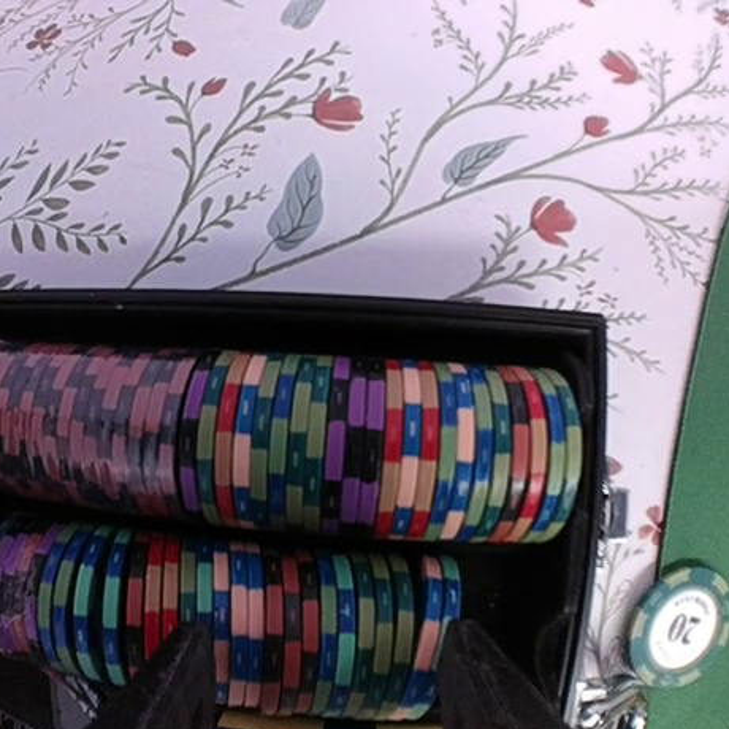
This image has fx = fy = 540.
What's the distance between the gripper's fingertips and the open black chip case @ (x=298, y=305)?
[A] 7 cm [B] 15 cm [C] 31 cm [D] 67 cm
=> [A]
